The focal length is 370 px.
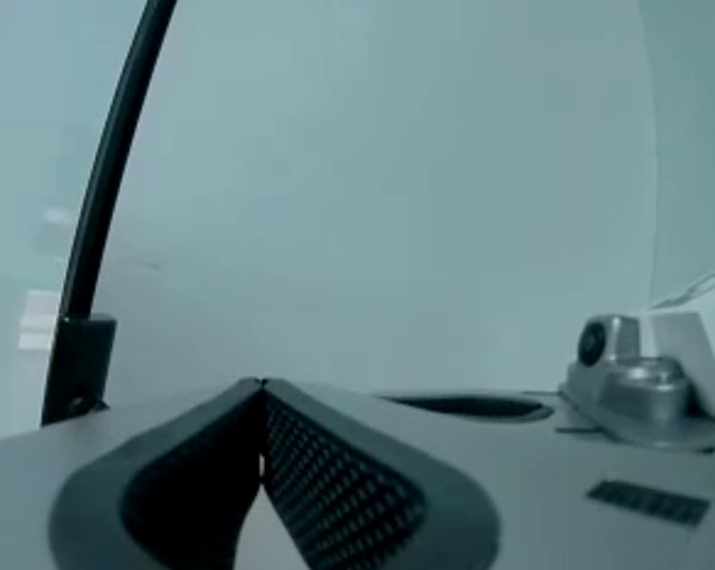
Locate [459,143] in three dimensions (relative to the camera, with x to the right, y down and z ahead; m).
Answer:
(0.260, -0.334, 0.875)

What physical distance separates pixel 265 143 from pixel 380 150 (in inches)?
13.13

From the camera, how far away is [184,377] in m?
1.029

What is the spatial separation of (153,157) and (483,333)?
1161mm

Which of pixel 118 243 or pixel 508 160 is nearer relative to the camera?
pixel 508 160

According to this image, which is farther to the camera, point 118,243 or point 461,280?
point 118,243

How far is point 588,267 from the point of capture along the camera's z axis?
2.792 ft

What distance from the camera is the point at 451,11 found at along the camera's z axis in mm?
857

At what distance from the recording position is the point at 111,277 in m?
1.131

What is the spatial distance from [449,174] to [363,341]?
0.449 meters

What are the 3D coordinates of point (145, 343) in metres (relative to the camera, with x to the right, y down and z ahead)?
(-0.662, 0.218, 1.076)

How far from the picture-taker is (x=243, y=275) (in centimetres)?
98.2

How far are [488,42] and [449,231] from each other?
20.03 inches

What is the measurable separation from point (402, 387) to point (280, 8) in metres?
1.189

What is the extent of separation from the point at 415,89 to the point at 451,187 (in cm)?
27.5

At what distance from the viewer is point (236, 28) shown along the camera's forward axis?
3.338ft

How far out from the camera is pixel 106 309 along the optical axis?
1.137m

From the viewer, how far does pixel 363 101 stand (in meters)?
0.910

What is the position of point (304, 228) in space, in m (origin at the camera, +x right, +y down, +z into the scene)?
(-0.133, -0.144, 0.947)

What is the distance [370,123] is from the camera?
0.908m

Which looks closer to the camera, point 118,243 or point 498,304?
point 498,304
